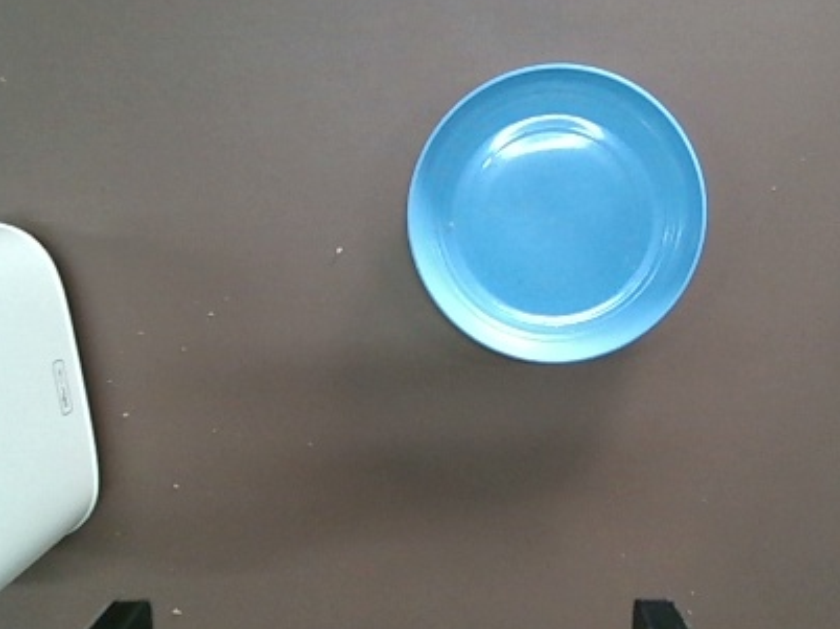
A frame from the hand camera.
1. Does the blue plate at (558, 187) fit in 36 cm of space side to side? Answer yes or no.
yes
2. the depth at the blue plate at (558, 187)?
553 mm
